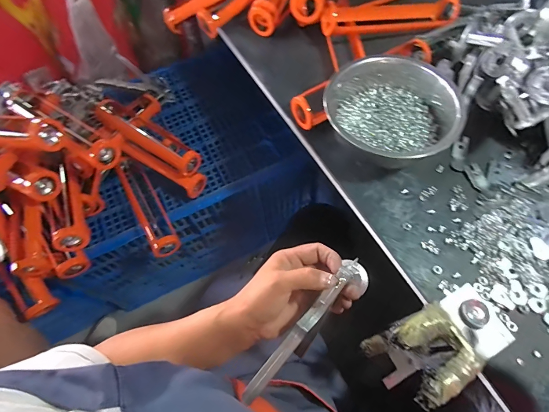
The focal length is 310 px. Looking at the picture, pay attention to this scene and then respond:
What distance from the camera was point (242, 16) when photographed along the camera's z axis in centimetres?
63.5

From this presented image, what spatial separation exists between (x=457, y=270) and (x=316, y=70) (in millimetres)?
416

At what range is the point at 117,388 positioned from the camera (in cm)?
23.5

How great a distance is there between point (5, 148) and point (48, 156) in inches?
4.76

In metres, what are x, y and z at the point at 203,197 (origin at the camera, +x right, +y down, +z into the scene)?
(-0.153, -0.018, 0.681)

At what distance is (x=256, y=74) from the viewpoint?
1.949 feet

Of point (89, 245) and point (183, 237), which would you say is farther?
point (183, 237)

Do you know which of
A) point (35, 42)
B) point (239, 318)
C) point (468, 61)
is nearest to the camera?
point (239, 318)

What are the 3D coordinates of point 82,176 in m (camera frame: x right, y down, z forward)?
(-0.393, -0.060, 0.641)

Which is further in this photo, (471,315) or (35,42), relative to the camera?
(35,42)

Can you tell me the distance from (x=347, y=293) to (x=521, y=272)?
252 mm

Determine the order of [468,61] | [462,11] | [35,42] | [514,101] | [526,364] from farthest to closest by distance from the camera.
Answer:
[35,42] > [462,11] > [468,61] > [514,101] > [526,364]

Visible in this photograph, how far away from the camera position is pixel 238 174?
708mm

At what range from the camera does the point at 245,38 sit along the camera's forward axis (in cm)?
62.8

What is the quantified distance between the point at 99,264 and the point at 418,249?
63.7 centimetres

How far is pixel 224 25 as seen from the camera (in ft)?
2.101

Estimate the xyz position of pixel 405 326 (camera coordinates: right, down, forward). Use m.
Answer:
(0.145, 0.134, 0.347)

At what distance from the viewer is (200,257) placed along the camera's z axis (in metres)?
0.900

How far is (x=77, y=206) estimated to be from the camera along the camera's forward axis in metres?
0.581

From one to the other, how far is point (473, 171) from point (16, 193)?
750mm

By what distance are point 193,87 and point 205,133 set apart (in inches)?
6.98

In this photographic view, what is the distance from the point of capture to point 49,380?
0.791 ft

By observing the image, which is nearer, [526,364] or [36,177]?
[526,364]
